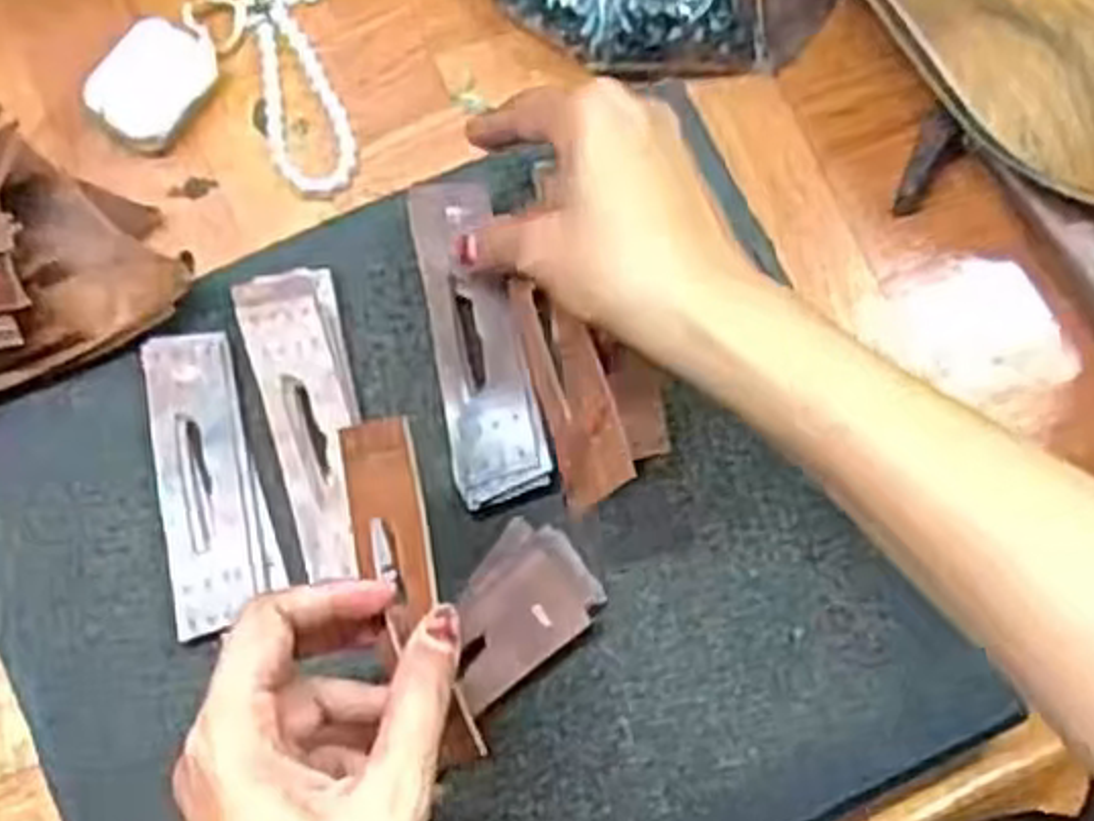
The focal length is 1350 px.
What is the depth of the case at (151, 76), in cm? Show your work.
Edge pixels: (204, 31), (115, 138)
True size: about 5.8 cm
Size in the image = sqrt((204 - 115)^2 + (138 - 31)^2) = 139 px
Depth = focal length * true size / size in the image = 1350 * 5.8 / 139 = 56.3 cm
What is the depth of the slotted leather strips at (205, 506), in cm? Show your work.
Edge pixels: (179, 334), (221, 633)
True size: about 11.4 cm
Size in the image = sqrt((221 - 179)^2 + (633 - 334)^2) = 302 px
Depth = focal length * true size / size in the image = 1350 * 11.4 / 302 = 51.0 cm
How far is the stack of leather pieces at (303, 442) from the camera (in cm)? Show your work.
Edge pixels: (277, 273), (341, 579)
True size: about 11.9 cm
Size in the image = sqrt((341 - 277)^2 + (579 - 273)^2) = 313 px
Depth = focal length * true size / size in the image = 1350 * 11.9 / 313 = 51.3 cm
